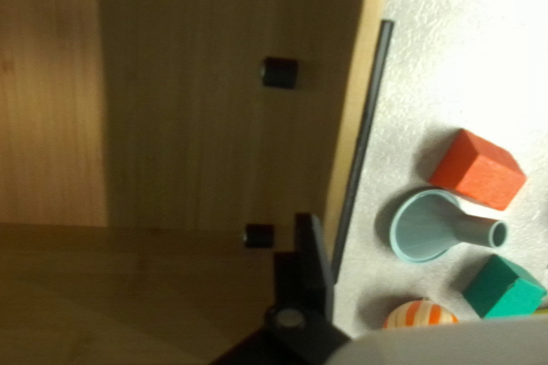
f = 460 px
- I'm curious how wide the red block located at (x=478, y=169) is. No need to be exact.
- 2 in
- Which is the more distant of the open wooden drawer located at (x=170, y=157) and the orange-striped white ball located at (x=420, y=314)?
A. the open wooden drawer
B. the orange-striped white ball
- B
- i need the depth for the grey-green plastic funnel located at (x=420, y=227)
A. 38 in
B. 12 in
C. 21 in
- B
